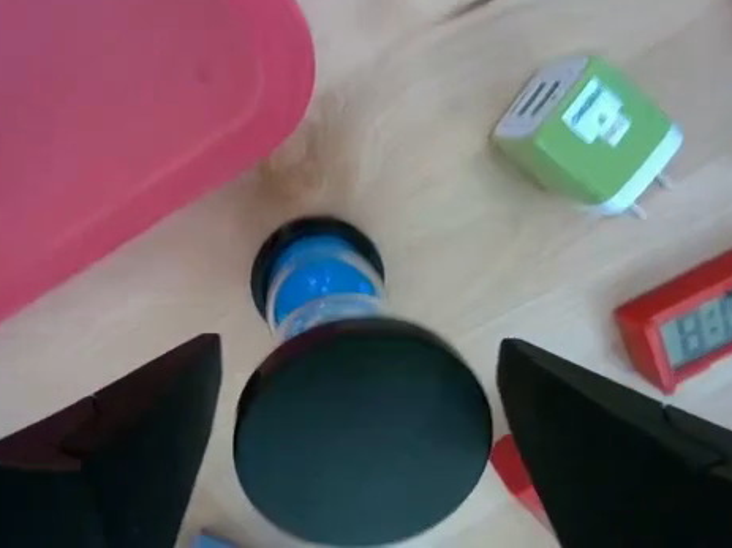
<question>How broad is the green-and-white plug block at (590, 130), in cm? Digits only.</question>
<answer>4.9</answer>
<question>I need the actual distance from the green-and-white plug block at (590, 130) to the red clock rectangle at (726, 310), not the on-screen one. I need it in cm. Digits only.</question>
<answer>10.4</answer>
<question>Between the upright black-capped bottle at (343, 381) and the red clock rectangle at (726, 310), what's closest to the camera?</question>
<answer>upright black-capped bottle</answer>
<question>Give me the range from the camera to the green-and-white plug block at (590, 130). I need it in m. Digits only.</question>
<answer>0.144</answer>
